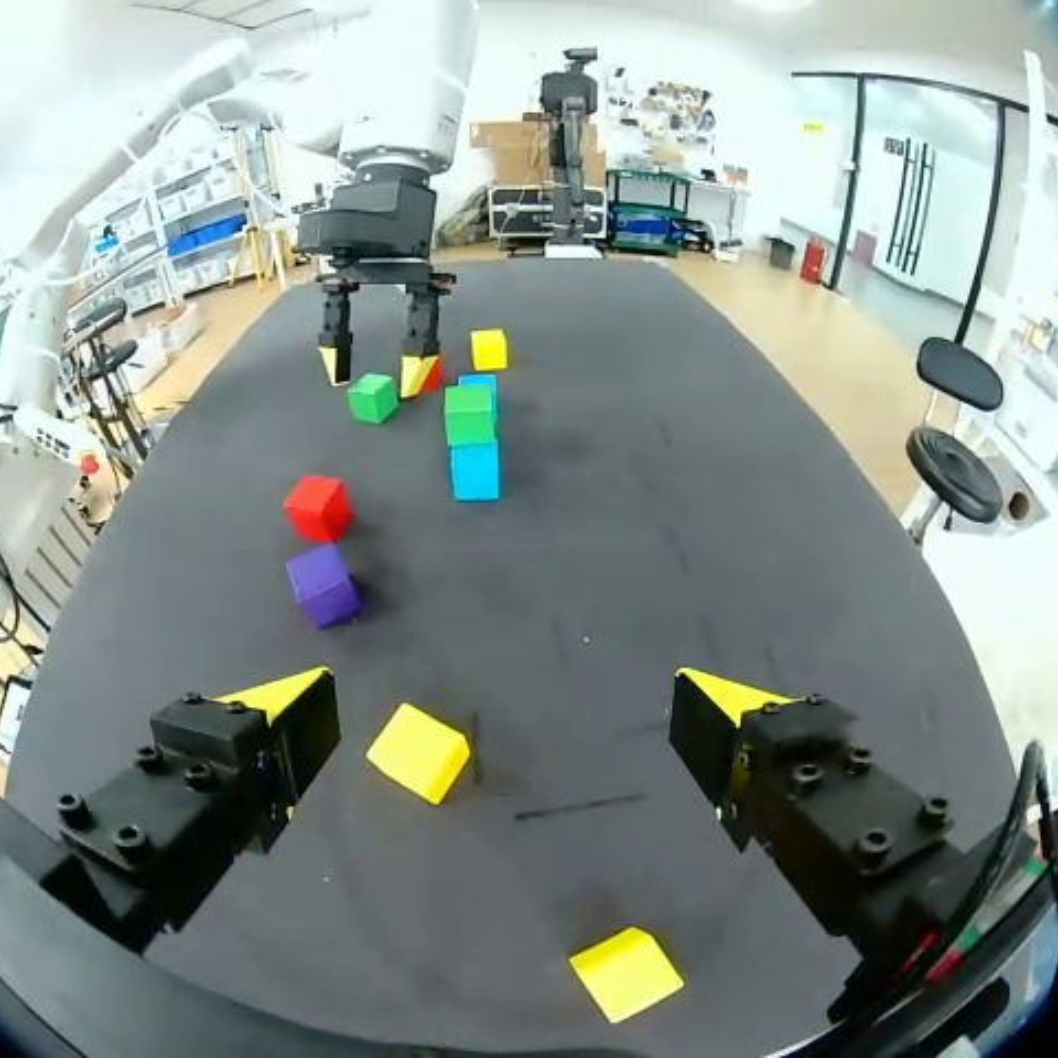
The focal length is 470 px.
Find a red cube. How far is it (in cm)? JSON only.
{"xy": [318, 505], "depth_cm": 26.4}
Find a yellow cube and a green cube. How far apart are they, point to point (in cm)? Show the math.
Yellow cube: pixel (415, 750), depth: about 16.5 cm
Green cube: pixel (470, 419), depth: about 28.5 cm
Difference in the image plane: about 15.3 cm
Depth difference = 28.5 - 16.5 = 12.0 cm
Total distance = sqrt(difference in the image plane^2 + depth difference^2) = sqrt(15.3^2 + 12.0^2) = 19.4 cm
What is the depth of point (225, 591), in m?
0.25
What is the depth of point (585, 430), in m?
0.36
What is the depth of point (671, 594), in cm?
25.4
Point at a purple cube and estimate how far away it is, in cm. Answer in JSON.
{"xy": [322, 589], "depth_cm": 22.2}
